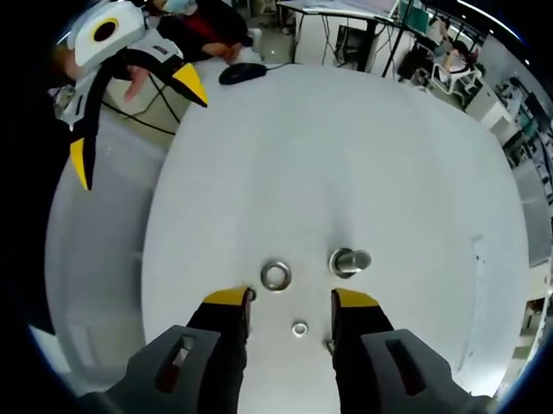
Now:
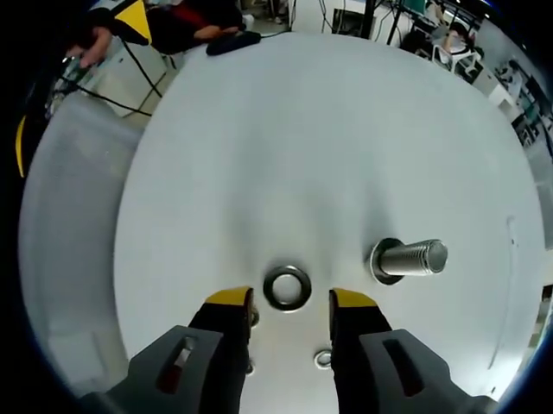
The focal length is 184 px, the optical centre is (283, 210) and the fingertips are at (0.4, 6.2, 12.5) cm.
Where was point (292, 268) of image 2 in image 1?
[280, 264]
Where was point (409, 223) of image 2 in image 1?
[365, 238]
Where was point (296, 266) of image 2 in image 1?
[283, 263]
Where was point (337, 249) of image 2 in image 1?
[309, 253]
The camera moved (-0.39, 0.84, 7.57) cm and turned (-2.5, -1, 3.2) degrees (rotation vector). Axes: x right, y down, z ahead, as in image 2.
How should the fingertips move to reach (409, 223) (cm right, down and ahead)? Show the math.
Match in image 1: (365, 238)
Lens distortion: too large to triangulate
Depth by eye ≈ 13.5 cm
Right of the camera ≈ 11.2 cm
Down from the camera ≈ 1.2 cm
Offset = (right, down, depth) - fingertips = (11.2, 1.2, 13.5) - (0.4, 6.2, 12.5) = (10.8, -5.0, 1.0) cm
Between the fingers? no
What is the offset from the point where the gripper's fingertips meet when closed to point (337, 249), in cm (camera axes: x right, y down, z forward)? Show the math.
Match in image 1: (309, 253)
Lens distortion: small
With the camera's turn undone = (309, 253) rotated by (2.5, 1, -3.2) degrees = (314, 243)
Disparity in x = 314 - 337 = -23 px
Pixels from centre = 314 - 283 = 31 px
Depth = (focal length * move right - pixels from centre * move ahead) / disparity = (184 * (-0.39) - 31 * 7.57) / (-23) = (-71.76 - 234.67) / (-23) = -306.43 / (-23) = 13.3 cm
Right of the camera ≈ 4.1 cm
Down from the camera ≈ 3.0 cm
Offset = (right, down, depth) - fingertips = (4.1, 3.0, 13.3) - (0.4, 6.2, 12.5) = (3.7, -3.2, 0.8) cm
Between the fingers? no
